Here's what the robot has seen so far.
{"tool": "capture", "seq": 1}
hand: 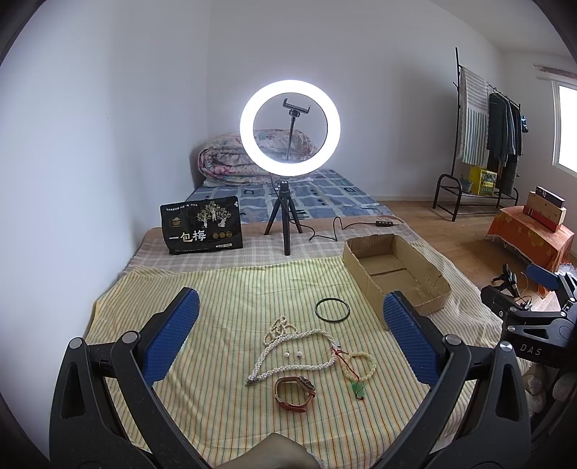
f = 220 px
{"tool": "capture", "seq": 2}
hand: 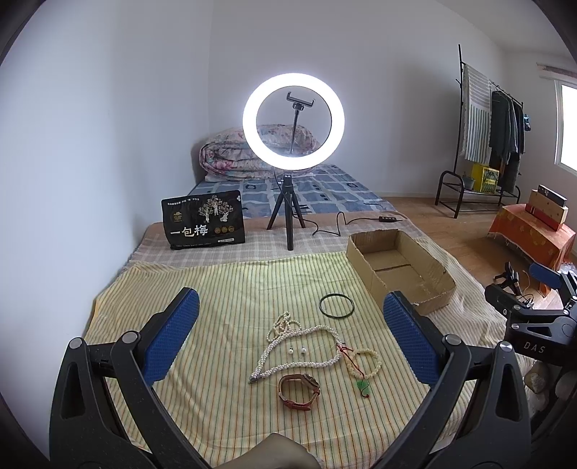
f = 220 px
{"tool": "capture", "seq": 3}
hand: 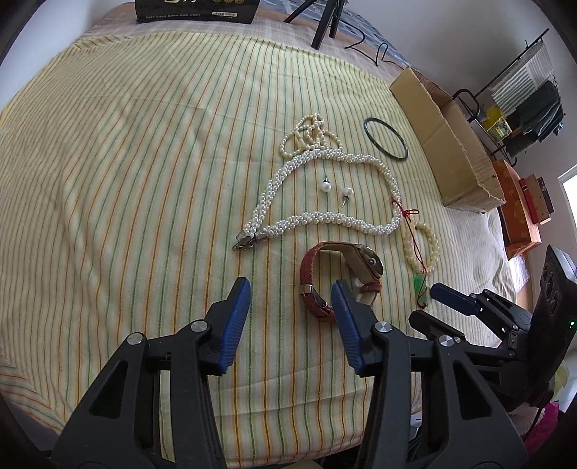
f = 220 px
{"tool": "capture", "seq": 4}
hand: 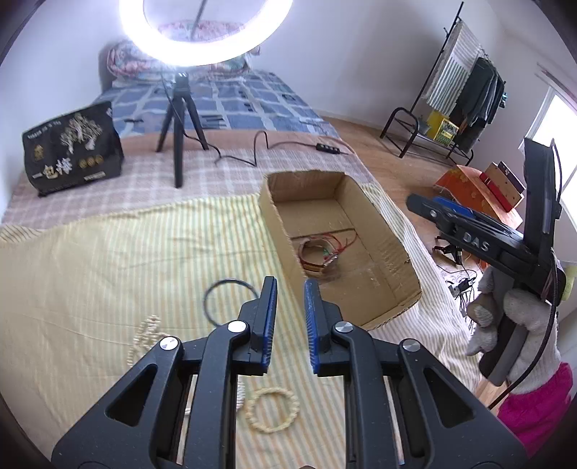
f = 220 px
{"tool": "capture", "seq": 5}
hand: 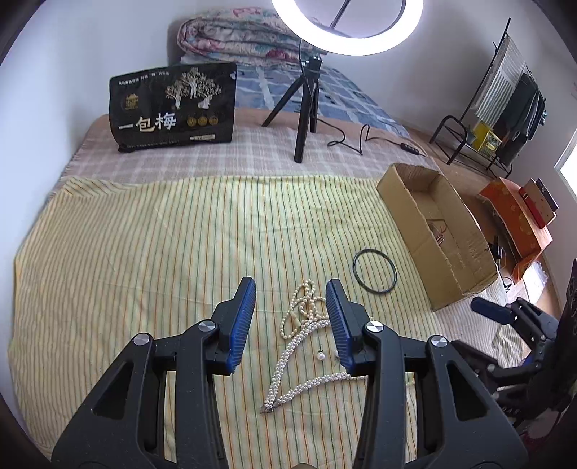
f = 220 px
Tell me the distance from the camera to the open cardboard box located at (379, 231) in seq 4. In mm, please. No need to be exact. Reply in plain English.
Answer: Around 350 millimetres.
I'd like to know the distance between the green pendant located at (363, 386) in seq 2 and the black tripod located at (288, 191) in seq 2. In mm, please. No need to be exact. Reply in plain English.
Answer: 506 millimetres
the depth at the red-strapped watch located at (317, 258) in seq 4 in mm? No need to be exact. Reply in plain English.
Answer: About 331 millimetres.
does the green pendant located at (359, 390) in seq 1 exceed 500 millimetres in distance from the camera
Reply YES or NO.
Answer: NO
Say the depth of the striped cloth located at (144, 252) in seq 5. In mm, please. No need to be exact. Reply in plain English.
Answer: Somewhere near 221 millimetres.
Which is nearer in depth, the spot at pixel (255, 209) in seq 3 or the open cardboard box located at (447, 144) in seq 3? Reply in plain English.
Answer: The spot at pixel (255, 209) in seq 3 is closest.
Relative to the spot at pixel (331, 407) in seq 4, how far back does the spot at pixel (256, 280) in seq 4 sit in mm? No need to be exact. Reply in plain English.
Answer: It's 88 millimetres farther away.
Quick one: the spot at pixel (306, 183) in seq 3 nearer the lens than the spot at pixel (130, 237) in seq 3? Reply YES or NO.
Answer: NO
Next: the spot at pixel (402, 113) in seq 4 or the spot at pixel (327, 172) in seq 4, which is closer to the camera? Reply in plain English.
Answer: Pretty sure it's the spot at pixel (327, 172) in seq 4.
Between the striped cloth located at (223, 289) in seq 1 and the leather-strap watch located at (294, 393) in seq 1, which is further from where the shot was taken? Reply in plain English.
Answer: I'd go with the striped cloth.
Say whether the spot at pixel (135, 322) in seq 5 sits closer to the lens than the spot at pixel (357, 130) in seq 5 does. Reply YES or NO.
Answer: YES
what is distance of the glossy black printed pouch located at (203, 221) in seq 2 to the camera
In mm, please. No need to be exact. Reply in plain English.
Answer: Maybe 591 millimetres.
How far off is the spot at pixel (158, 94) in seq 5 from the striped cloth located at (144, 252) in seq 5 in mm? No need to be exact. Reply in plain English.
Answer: The distance is about 264 millimetres.
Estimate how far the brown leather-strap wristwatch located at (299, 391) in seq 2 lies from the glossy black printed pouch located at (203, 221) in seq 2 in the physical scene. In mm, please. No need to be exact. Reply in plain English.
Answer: Around 490 millimetres.
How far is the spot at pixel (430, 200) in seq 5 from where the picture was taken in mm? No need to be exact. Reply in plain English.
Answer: Roughly 416 millimetres.
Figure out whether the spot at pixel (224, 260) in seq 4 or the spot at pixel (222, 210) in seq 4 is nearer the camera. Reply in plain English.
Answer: The spot at pixel (224, 260) in seq 4 is nearer.
